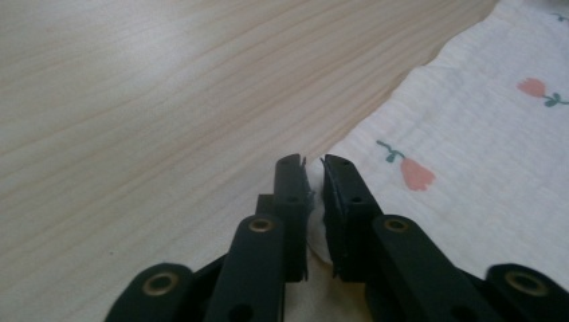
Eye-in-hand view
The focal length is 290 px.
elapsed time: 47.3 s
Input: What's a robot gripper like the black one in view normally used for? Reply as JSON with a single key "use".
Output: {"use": "grasping and moving objects"}
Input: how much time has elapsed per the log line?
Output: 47.3 s
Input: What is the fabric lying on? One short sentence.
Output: The fabric is lying on a wooden-looking surface.
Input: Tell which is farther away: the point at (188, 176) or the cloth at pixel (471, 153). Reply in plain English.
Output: The cloth at pixel (471, 153) is farther.
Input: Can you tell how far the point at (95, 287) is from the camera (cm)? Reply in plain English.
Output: Looks like 9.1 centimetres.
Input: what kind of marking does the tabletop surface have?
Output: light wood grain
